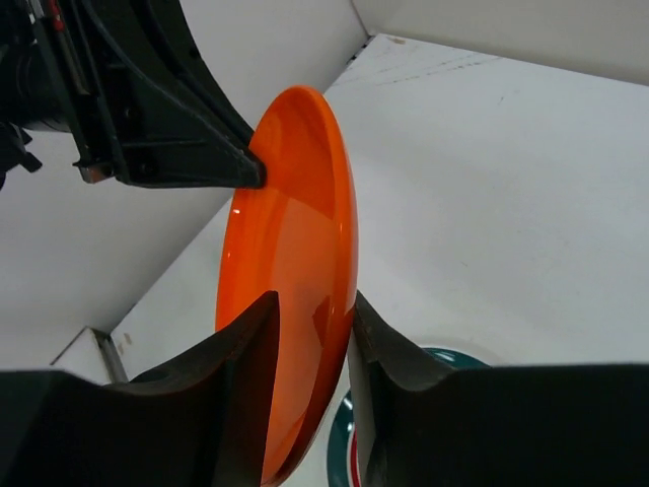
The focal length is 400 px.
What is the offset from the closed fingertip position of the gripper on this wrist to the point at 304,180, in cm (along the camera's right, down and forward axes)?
(-0.5, -4.9, 3.2)

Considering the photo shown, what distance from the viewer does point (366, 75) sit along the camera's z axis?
65.6 cm

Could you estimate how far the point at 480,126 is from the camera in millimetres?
501

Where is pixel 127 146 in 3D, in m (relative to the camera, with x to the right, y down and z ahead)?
(-0.107, -0.053, 0.213)

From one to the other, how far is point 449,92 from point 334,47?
27.2 cm

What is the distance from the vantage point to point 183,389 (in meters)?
0.060

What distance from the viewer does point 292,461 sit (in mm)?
118

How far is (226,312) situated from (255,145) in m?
0.090

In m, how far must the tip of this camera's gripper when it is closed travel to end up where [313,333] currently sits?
0.015

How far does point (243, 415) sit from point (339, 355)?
0.101ft

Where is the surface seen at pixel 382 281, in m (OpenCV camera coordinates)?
(0.066, 0.041, 0.468)

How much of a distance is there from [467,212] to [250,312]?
38.9 cm

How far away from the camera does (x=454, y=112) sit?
1.743 feet

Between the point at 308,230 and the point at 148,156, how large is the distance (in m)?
0.113

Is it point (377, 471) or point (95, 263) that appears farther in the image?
point (95, 263)

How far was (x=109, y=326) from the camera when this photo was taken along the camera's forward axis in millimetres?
718

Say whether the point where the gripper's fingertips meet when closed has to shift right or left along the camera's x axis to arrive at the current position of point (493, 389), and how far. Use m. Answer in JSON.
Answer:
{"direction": "right", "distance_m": 0.019}

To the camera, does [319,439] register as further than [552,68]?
No

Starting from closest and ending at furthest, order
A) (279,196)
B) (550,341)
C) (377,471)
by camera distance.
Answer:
(377,471)
(279,196)
(550,341)

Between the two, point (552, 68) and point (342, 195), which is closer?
point (342, 195)

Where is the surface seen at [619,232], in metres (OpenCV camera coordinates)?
(0.274, -0.013, 0.370)

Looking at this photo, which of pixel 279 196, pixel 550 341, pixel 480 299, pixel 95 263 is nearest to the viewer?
pixel 279 196

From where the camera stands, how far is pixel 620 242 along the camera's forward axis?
14.40 inches

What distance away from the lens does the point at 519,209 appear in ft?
1.402

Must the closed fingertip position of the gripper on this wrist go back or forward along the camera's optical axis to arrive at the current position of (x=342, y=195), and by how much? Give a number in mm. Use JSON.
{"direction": "back", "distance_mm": 41}

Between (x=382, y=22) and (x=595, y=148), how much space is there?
0.420m

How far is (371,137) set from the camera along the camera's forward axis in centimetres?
58.5
